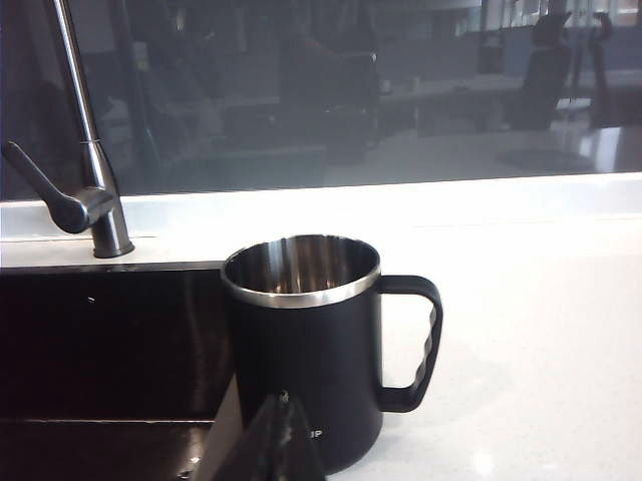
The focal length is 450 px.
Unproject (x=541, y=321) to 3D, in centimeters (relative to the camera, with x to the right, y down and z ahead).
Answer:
(17.7, 6.8, 37.8)

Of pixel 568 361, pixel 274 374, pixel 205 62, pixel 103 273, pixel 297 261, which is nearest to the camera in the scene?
pixel 274 374

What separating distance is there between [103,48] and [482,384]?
1.885ft

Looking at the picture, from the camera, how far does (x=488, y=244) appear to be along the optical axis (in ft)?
1.775

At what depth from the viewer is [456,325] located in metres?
0.378

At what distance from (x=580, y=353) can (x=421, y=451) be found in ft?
0.519

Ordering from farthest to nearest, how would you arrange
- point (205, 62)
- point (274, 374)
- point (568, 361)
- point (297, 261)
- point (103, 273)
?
point (205, 62) → point (103, 273) → point (568, 361) → point (297, 261) → point (274, 374)

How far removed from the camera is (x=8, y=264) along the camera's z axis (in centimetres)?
55.6

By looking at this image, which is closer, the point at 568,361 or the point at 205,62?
the point at 568,361

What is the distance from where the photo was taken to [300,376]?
216 millimetres

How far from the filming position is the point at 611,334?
1.168ft

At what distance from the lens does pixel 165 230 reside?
0.635 meters

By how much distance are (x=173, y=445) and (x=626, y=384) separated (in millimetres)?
297

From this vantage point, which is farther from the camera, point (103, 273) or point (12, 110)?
point (12, 110)

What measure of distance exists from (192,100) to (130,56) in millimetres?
89

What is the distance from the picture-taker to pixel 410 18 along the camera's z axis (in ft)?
1.788

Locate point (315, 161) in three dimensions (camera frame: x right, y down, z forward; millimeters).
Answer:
(-15, -104, 612)

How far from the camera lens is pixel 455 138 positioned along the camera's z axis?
59.1 cm

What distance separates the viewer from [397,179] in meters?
0.613

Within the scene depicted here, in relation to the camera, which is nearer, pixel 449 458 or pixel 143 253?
pixel 449 458

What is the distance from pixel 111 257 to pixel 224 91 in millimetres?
252

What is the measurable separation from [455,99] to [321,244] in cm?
39.0

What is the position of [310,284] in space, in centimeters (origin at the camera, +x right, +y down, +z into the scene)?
(-1.0, 2.7, 27.3)
